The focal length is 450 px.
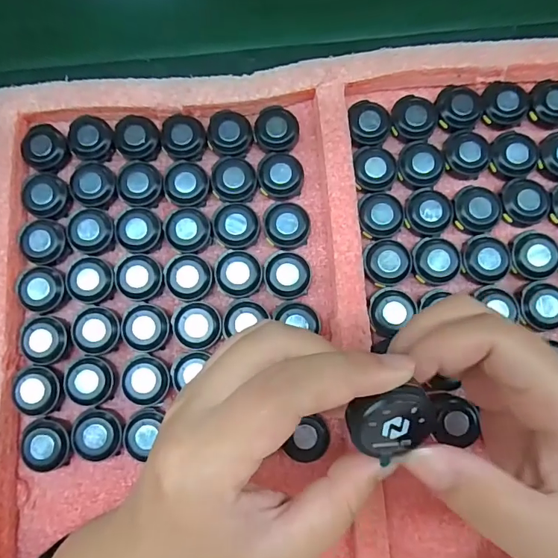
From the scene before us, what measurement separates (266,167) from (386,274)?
10.2 cm

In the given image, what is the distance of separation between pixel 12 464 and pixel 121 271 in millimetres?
131

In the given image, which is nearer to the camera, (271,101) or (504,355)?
(504,355)

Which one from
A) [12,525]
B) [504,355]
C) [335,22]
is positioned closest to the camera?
[504,355]

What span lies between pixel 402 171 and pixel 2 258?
25.7 centimetres

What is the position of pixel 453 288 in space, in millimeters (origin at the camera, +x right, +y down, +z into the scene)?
(111, 6, 286)

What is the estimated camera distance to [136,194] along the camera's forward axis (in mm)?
286

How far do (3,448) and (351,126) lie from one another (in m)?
0.291

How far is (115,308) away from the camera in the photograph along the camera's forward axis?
0.288 m

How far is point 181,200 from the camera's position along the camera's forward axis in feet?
0.947

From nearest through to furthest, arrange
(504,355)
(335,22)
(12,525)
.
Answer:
(504,355), (12,525), (335,22)

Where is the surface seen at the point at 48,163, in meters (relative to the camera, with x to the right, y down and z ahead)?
(-0.152, -0.076, 0.296)

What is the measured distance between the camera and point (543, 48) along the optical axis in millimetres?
290

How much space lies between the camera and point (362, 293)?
0.275 m

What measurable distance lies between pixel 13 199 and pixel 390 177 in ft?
0.795

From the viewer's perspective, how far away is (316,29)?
2.465ft

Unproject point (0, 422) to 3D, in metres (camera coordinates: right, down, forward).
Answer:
(-0.163, 0.084, 0.263)

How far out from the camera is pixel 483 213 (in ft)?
0.920

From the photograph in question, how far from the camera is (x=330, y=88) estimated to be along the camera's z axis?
29.4 centimetres

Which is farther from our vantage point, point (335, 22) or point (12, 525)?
point (335, 22)

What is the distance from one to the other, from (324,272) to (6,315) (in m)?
0.198

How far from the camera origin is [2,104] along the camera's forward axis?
0.973ft

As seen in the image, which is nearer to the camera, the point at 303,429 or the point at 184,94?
the point at 303,429
